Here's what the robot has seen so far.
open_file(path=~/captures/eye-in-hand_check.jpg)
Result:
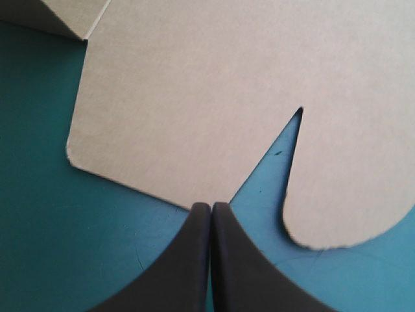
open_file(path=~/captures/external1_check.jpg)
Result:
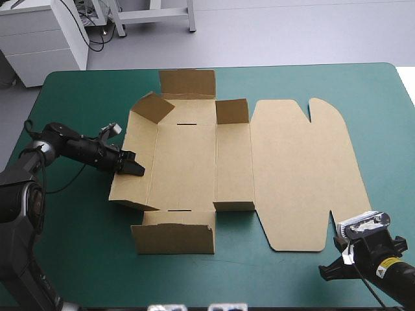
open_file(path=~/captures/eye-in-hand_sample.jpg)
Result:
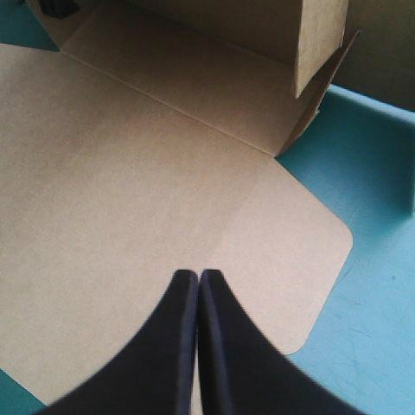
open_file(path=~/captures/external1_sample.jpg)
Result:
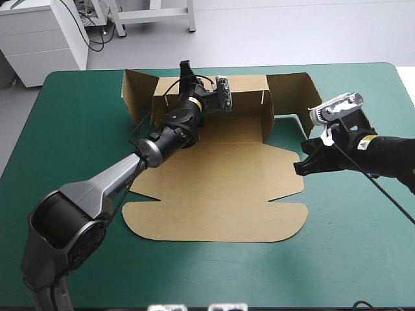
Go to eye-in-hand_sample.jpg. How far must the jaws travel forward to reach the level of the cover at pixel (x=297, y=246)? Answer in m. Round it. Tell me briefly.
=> 0.23 meters forward.
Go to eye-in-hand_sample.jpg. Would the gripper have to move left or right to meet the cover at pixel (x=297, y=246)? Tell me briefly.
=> It's right for the cover at pixel (x=297, y=246).
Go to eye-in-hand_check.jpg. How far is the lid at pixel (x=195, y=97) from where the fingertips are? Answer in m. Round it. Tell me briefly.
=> About 0.14 meters.
